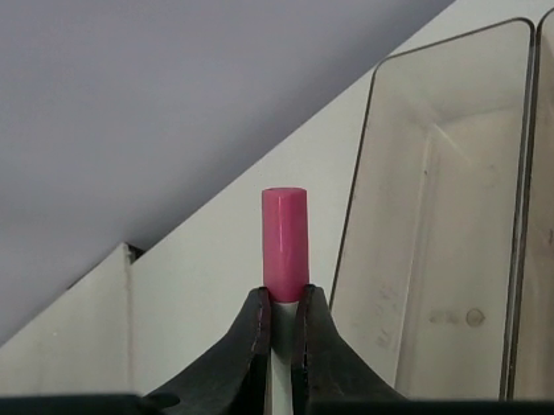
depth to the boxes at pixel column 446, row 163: 27.5cm
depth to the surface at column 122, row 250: 46.6cm
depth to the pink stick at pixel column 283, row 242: 13.3cm
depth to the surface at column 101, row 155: 40.0cm
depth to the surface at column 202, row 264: 38.7cm
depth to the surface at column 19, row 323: 55.9cm
